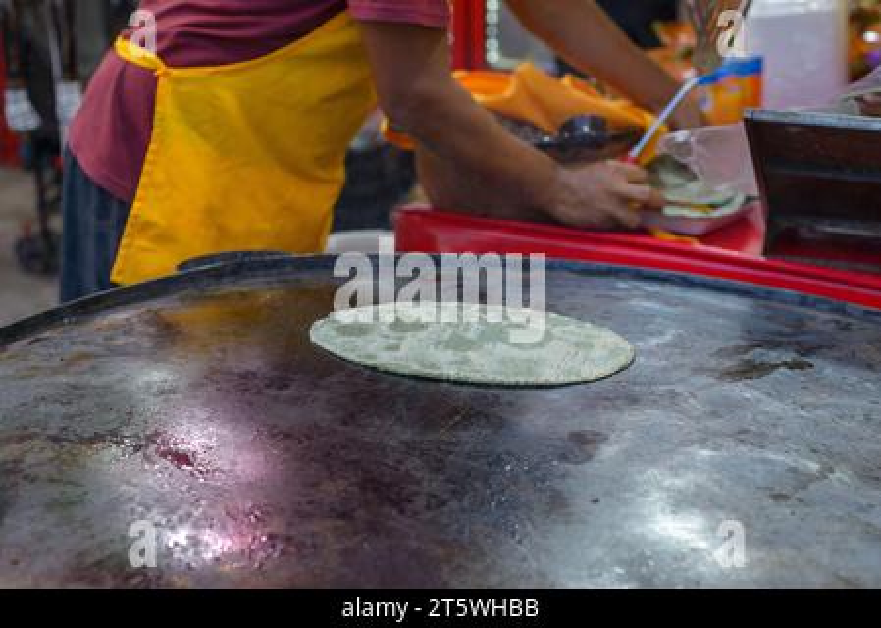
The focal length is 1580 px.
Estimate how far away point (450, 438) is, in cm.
155.8
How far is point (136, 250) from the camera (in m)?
2.26
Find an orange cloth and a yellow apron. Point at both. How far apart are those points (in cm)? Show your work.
Orange cloth: pixel (544, 103), depth ≈ 237.6 cm
Yellow apron: pixel (246, 152), depth ≈ 227.2 cm
Offset in the image plane ≈ 44.2 cm
Depth offset = 237.6 − 227.2 = 10.4 cm
Straight-line distance = √(offset in the image plane² + depth offset²) = √(44.2² + 10.4²) = 45.4 cm
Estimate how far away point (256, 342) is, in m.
1.77
